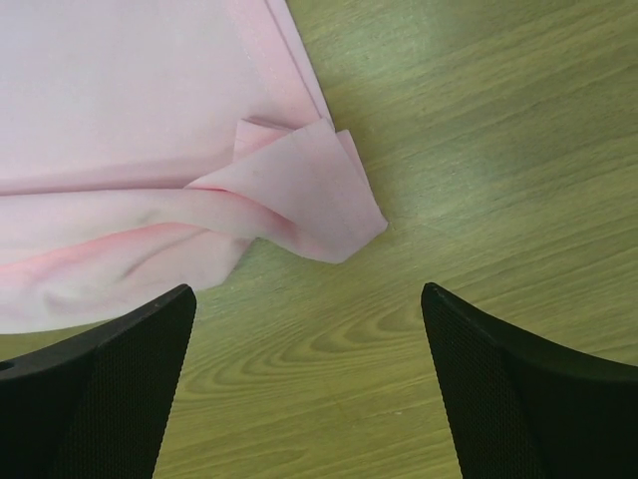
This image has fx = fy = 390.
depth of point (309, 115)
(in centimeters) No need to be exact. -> Approximately 19 cm
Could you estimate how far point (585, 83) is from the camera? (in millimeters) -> Approximately 183 mm
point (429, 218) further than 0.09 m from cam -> Yep
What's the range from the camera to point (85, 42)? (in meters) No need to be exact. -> Approximately 0.18 m
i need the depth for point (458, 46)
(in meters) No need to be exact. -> Approximately 0.18 m
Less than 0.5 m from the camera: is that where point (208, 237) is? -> Yep
